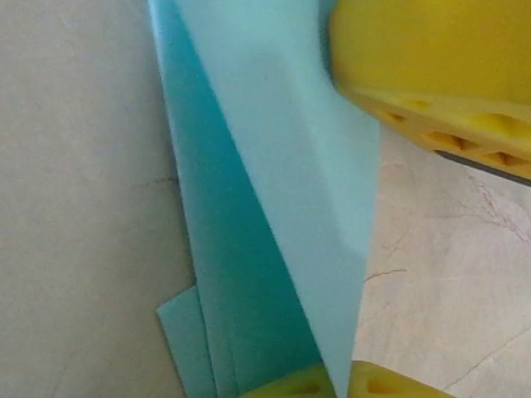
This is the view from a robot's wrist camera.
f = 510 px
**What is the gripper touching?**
Folded light blue paper

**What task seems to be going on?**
The gripper seems to be folding or handling a sheet of paper.

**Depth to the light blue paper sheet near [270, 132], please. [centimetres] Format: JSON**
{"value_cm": 8.8}

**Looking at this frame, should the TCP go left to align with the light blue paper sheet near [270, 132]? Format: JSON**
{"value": true}

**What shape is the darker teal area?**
Triangle

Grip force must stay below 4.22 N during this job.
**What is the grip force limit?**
4.22 N

